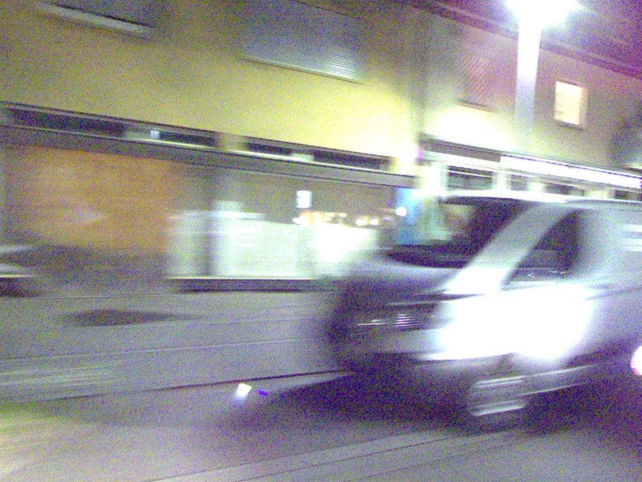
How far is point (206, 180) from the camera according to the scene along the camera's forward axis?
12.3m

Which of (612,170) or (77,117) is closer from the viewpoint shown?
(77,117)

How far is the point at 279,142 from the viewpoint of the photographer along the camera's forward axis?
12956 mm

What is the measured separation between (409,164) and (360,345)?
1021 cm

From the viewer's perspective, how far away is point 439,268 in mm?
4493

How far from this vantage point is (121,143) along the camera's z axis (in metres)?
10.5

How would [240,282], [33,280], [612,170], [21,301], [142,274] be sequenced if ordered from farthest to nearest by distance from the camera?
[612,170] > [240,282] > [142,274] > [33,280] > [21,301]

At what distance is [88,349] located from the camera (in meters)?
6.38

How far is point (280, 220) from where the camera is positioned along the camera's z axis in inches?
519

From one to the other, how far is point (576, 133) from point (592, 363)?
1429cm

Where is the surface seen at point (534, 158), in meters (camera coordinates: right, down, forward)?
(6.23, -2.30, 16.28)

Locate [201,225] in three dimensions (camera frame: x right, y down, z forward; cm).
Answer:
(-256, -31, 1233)

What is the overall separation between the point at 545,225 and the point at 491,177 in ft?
35.3

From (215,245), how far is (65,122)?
3.98 meters

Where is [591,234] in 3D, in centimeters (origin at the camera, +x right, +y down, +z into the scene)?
(244, -6, 501)

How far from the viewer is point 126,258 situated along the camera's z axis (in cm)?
1069

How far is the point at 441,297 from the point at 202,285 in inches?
312

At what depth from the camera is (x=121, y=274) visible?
34.8 feet

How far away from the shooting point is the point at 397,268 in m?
4.77

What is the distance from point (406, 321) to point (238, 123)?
863 cm

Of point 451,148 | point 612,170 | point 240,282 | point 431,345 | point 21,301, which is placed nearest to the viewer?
point 431,345

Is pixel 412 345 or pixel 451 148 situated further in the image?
pixel 451 148

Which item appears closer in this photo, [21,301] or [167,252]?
[21,301]
